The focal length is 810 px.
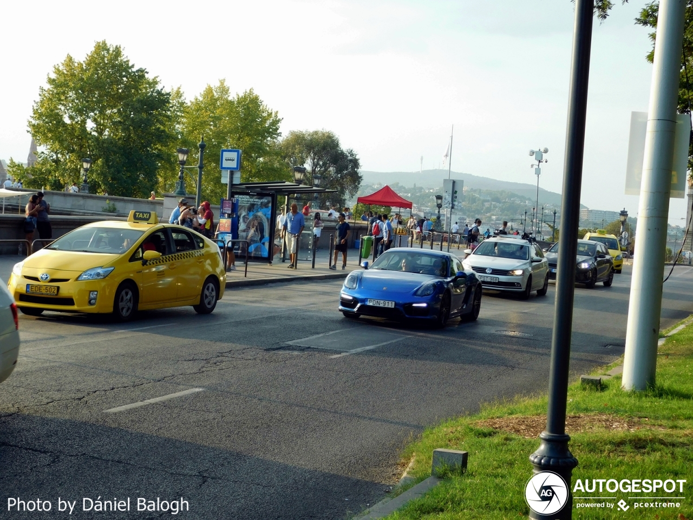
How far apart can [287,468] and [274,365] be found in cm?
410

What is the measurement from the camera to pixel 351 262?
3300 centimetres

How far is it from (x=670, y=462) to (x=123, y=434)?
4.07m

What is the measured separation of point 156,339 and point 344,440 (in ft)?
17.6

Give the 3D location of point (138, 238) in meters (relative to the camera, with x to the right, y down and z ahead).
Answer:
(-3.46, -0.36, 13.55)

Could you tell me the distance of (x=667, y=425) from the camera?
6.83 metres

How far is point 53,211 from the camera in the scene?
42344 mm

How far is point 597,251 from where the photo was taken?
96.1 ft

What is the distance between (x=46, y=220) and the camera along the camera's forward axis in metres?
23.5

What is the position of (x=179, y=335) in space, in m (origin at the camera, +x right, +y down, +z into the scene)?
(-2.44, 1.10, 11.88)

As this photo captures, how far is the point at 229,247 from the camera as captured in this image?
2403cm

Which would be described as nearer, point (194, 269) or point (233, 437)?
point (233, 437)

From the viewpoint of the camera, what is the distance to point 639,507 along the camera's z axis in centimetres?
487

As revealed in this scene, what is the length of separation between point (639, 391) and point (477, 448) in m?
3.08

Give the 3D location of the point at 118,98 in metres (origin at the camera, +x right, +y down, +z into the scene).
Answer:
(-19.74, -13.98, 70.25)

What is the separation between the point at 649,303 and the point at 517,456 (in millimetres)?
3426

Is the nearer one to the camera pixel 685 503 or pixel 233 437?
pixel 685 503

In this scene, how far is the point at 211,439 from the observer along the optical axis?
6.39 metres

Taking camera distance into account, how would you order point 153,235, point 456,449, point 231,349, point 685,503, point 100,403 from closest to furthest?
1. point 685,503
2. point 456,449
3. point 100,403
4. point 231,349
5. point 153,235

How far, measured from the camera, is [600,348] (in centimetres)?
1370

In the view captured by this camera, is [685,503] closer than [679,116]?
Yes

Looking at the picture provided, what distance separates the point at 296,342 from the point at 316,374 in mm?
2370

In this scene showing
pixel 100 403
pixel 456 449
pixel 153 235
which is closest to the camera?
pixel 456 449
